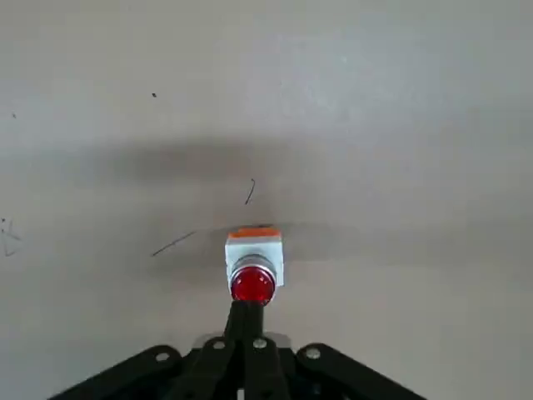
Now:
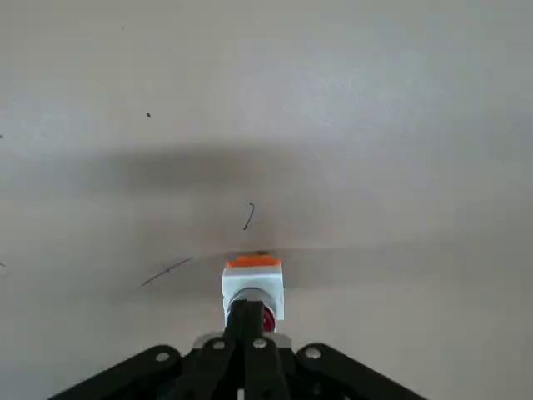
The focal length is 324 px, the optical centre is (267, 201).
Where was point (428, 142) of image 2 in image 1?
[421, 120]
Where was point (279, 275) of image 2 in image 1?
[279, 243]
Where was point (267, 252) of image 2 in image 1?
[268, 226]
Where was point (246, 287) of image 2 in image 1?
[248, 254]
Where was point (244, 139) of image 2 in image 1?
[246, 117]
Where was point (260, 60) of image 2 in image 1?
[261, 41]
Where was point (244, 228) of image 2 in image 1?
[245, 203]
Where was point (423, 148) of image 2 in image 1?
[417, 126]
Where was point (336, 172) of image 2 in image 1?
[333, 148]
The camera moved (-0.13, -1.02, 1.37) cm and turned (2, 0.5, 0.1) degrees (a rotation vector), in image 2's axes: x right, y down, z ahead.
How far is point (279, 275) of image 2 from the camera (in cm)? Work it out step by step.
Match in image 1: (279, 243)
Lens distortion: small
With the camera's turn undone = (279, 243) rotated by (-2, -0.5, -0.1) degrees = (276, 255)
Shift in y = 255 - 275 = -20 px
Pixels from centre = 255 - 201 = 54 px
Depth = (focal length · move down - pixels from centre · move ahead) / shift = (324 · (-1.02) - 54 · 1.37) / (-20) = (-330.48 - 73.98) / (-20) = -404.46 / (-20) = 20.2 cm
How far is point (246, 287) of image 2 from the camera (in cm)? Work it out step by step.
Match in image 1: (248, 254)
Lens distortion: small
With the camera's turn undone = (248, 254) rotated by (-2, -0.5, -0.1) degrees = (245, 266)
Shift in y = 266 - 287 = -21 px
Pixels from centre = 266 - 201 = 65 px
Depth = (focal length · move down - pixels from centre · move ahead) / shift = (324 · (-1.02) - 65 · 1.37) / (-21) = (-330.48 - 89.05) / (-21) = -419.53 / (-21) = 20.0 cm
